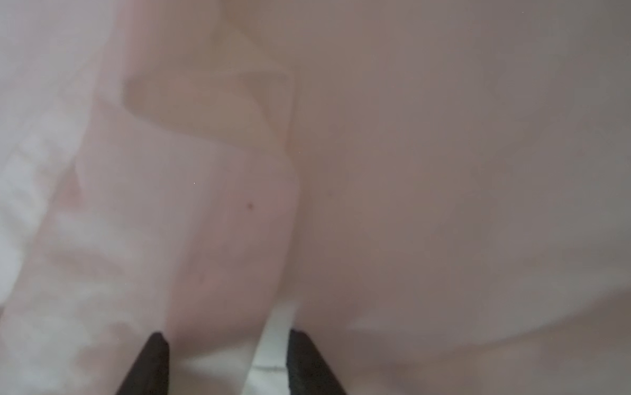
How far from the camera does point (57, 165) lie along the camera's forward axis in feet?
0.343

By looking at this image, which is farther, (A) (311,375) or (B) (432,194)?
(B) (432,194)

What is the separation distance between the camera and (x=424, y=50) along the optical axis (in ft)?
0.315

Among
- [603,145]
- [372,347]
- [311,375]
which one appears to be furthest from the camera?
[372,347]

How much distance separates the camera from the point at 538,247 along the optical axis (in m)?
0.114

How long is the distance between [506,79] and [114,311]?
0.118 m

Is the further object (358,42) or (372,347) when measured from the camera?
(372,347)

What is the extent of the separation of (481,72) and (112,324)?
11.7 cm

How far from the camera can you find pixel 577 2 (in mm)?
93

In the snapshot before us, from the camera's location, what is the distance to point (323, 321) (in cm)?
12.5

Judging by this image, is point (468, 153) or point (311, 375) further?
point (468, 153)

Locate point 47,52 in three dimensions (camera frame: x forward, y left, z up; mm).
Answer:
(93, 85, 43)

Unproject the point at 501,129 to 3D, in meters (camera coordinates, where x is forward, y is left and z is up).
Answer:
(0.103, -0.045, 0.017)

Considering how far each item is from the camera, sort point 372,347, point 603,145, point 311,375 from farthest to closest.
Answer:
point 372,347 > point 603,145 > point 311,375

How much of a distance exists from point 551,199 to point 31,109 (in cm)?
15.4

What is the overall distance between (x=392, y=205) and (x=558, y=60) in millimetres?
50

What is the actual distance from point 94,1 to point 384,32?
0.275 ft

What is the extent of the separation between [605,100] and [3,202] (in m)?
0.180

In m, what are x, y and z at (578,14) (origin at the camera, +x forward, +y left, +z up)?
(0.094, -0.058, 0.040)

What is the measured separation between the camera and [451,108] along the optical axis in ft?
0.332

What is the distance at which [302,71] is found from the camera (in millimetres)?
98

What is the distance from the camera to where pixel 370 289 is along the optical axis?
12.1 cm

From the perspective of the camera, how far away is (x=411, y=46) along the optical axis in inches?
3.77
